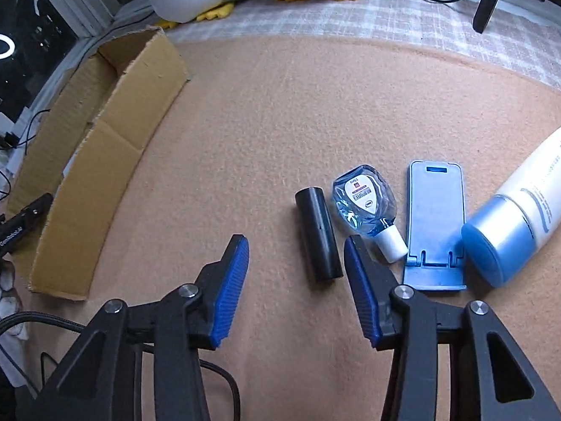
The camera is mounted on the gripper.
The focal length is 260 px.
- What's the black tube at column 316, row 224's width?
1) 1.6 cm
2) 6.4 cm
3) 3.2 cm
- 1) 1.6 cm
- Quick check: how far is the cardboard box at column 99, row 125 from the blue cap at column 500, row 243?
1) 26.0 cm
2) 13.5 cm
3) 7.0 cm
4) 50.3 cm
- 1) 26.0 cm
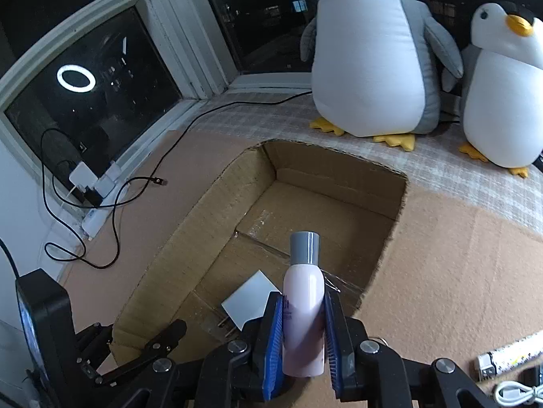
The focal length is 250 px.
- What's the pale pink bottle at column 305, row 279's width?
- 1.7 cm
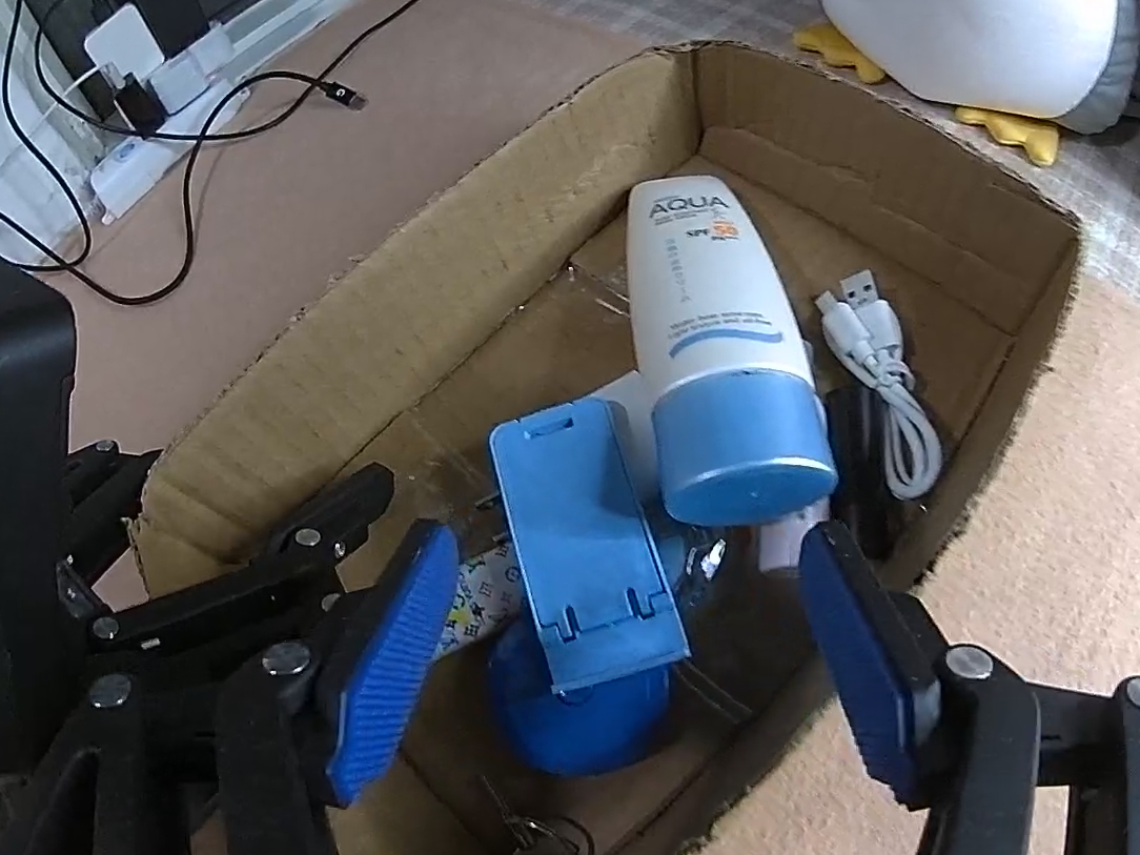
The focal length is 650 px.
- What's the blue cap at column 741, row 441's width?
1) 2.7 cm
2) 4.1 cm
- 2) 4.1 cm
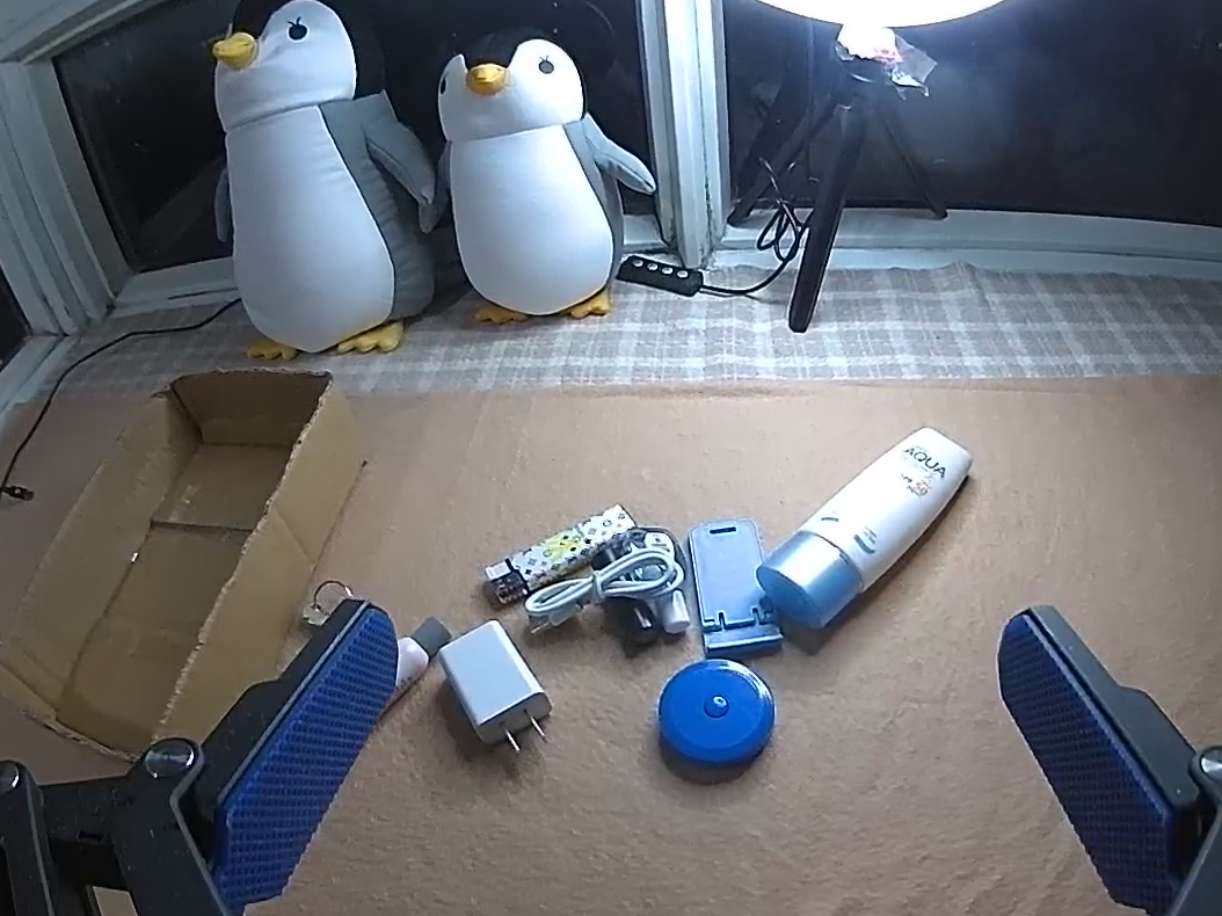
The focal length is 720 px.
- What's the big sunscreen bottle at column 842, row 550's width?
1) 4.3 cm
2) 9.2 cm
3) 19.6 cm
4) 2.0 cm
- 1) 4.3 cm
